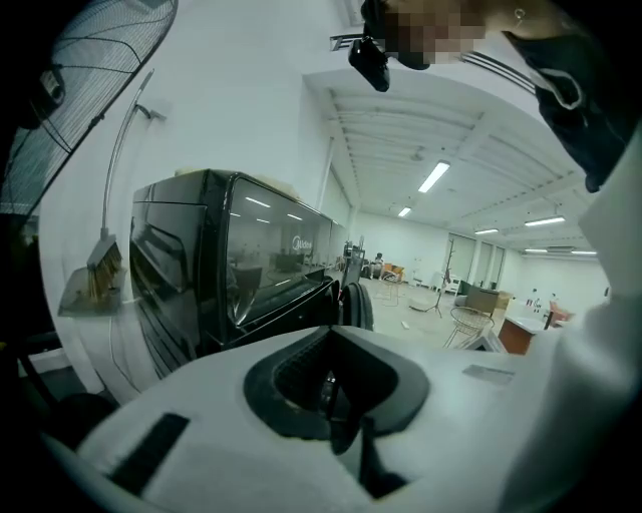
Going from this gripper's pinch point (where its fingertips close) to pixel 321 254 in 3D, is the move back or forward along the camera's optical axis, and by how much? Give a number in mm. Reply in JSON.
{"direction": "forward", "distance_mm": 144}

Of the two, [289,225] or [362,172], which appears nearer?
[289,225]

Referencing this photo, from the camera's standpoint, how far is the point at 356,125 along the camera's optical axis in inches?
71.03

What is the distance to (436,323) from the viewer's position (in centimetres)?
238.6

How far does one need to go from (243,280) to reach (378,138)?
2.772m

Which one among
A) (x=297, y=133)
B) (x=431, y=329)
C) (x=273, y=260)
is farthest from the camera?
(x=431, y=329)

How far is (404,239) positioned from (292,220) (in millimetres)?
5230

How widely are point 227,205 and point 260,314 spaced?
9.9 centimetres

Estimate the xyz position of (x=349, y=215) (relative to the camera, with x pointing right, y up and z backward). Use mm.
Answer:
(822, 1236, -4827)

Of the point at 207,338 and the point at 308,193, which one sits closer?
the point at 207,338

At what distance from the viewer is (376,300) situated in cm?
313.4

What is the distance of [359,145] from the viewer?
90.23 inches

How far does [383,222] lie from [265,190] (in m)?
5.156

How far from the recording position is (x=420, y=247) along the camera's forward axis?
178.65 inches

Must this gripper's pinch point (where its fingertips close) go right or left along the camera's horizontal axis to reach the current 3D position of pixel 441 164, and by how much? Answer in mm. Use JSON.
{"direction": "right", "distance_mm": 1669}

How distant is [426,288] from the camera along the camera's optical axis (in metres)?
4.502

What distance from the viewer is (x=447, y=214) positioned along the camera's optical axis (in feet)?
13.455

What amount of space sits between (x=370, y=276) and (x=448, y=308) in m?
2.475

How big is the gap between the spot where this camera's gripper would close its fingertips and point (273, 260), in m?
0.082

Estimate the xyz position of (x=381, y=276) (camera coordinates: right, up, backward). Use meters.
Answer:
(1.861, -0.729, -4.729)

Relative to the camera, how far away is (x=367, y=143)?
2175 millimetres

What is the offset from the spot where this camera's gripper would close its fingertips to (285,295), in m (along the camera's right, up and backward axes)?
(-0.053, 0.006, -0.058)

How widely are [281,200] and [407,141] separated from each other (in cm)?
271.8

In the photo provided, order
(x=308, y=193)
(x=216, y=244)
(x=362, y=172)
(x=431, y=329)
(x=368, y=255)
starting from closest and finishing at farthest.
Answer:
1. (x=216, y=244)
2. (x=308, y=193)
3. (x=431, y=329)
4. (x=362, y=172)
5. (x=368, y=255)

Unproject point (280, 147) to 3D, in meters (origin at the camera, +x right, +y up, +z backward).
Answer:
(-0.363, 0.876, -1.078)

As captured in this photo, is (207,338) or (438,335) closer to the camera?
(207,338)

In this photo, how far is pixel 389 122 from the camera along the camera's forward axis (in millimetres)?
1581
